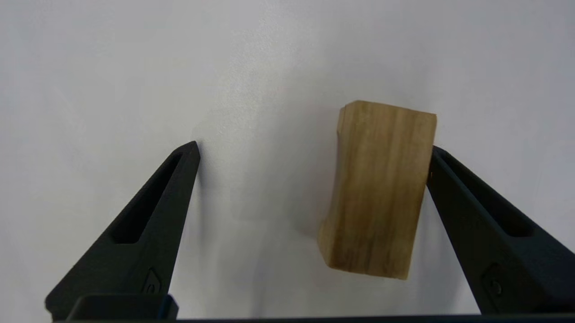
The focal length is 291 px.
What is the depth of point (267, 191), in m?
0.118
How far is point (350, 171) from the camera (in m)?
0.098
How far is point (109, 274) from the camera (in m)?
0.064
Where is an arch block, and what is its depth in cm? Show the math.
Position in the image: (379, 188)
Edge pixels: (361, 274), (391, 105)
Apparent size = sqrt((391 - 361)^2 + (274 - 105)^2) = 172 px
True size: about 5.8 cm
Depth = focal length * true size / apparent size = 291 * 5.8 / 172 = 9.8 cm
